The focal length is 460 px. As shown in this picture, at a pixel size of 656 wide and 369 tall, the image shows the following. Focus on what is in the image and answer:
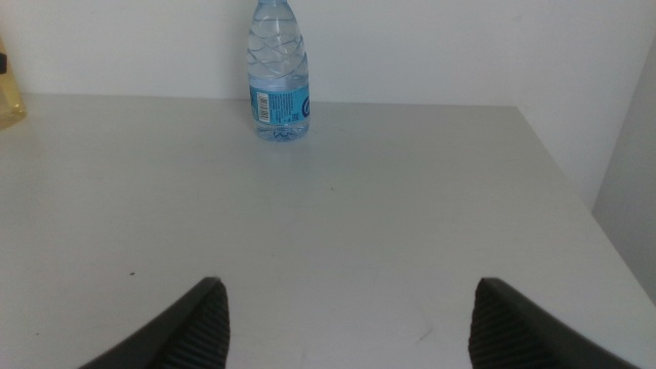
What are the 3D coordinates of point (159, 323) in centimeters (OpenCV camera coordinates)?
(-3.2, 2.7, 9.1)

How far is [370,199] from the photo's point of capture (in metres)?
0.43

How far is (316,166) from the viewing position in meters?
0.49

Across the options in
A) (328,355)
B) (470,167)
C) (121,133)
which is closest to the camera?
(328,355)

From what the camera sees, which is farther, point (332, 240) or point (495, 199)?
point (495, 199)

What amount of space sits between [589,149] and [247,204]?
500 millimetres

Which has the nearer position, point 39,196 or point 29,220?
point 29,220

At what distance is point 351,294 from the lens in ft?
1.07

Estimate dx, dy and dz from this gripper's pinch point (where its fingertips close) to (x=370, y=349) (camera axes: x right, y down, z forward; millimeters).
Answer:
(23, 68, 166)

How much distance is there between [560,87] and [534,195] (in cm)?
24.1

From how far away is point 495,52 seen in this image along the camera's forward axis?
587mm

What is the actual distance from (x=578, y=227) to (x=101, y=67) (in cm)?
60.1

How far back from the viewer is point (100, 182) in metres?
0.46

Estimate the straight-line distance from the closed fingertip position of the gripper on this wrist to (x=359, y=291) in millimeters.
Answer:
215

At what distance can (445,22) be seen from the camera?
571 mm

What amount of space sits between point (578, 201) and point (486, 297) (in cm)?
37.8

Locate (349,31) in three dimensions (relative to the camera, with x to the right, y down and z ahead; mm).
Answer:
(35, -196, 586)

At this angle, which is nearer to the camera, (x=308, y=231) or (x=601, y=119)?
(x=308, y=231)

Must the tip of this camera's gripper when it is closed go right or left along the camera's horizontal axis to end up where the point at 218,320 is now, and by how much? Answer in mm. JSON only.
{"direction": "left", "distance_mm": 31}

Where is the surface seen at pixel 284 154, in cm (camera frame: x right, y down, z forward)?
(-4.1, -3.6, 51.8)

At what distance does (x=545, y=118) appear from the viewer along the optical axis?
24.77 inches

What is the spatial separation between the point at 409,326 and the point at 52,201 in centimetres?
34.1

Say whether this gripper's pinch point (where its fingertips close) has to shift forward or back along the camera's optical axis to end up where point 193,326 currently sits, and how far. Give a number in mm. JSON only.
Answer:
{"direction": "back", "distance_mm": 26}

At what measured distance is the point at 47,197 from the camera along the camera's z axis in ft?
1.44

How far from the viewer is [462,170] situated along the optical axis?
482 millimetres

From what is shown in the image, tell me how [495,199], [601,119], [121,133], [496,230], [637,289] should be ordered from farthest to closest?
[601,119], [121,133], [495,199], [496,230], [637,289]

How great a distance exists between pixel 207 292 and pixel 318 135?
1.521ft
